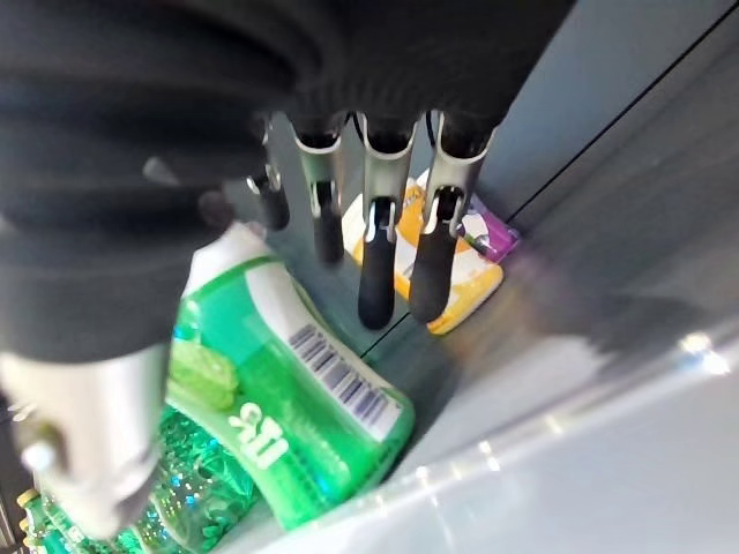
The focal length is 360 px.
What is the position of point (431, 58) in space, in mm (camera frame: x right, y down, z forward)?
(13, -40, 61)

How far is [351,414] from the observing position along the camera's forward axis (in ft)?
0.360

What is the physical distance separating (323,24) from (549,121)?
1.024 ft

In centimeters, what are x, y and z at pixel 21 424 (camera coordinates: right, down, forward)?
(-7.4, 2.9, 8.1)

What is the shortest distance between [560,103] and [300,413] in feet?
1.046

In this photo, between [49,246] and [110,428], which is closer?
[49,246]

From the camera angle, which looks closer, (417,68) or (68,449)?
(417,68)

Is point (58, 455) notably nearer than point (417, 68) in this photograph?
No

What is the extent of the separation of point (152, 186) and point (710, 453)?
0.109m

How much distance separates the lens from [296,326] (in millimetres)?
114

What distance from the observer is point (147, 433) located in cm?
9.3

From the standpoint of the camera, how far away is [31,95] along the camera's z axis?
0.041 metres

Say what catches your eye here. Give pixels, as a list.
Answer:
- canister [283,387]
- yellow-and-white tub [462,271]

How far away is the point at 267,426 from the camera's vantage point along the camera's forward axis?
108 millimetres

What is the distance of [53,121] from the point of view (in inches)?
1.68

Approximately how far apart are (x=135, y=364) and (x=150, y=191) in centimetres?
4.1

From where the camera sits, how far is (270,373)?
0.109 metres

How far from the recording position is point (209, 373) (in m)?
0.108
